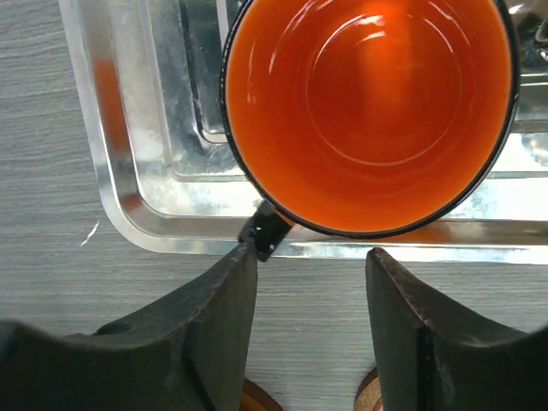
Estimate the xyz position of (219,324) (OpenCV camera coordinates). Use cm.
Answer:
(-1.2, 2.8, 9.7)

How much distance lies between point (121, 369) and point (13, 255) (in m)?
0.30

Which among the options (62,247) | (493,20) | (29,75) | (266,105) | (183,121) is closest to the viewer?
(493,20)

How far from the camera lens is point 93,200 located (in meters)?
0.27

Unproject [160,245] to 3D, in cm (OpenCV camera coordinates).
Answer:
(-6.7, 2.4, 25.3)

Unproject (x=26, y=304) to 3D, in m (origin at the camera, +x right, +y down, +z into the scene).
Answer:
(-0.181, 0.073, 0.319)

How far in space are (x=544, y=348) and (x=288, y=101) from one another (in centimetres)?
10.9

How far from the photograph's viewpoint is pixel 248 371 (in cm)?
27.2

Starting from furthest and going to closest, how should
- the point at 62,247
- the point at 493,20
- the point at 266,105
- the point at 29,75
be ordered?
the point at 62,247 → the point at 29,75 → the point at 266,105 → the point at 493,20

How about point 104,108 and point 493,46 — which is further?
point 104,108

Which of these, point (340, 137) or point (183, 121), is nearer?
point (340, 137)

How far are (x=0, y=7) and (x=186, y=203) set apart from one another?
0.15 metres

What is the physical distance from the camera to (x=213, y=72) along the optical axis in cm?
22.1

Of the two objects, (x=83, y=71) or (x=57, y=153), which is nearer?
(x=83, y=71)

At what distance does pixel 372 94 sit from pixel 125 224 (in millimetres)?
178

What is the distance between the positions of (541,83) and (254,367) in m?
0.23

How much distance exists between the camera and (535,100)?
17.4cm

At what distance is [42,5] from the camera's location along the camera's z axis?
0.24 meters

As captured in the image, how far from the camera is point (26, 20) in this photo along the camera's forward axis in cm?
24.9

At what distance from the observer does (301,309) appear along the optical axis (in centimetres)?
24.5

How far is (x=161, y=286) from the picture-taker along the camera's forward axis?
0.27m

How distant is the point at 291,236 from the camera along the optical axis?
227 mm

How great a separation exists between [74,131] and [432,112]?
217 millimetres
